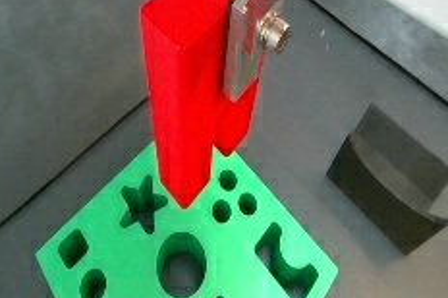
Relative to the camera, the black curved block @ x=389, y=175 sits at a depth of 40.3 cm.
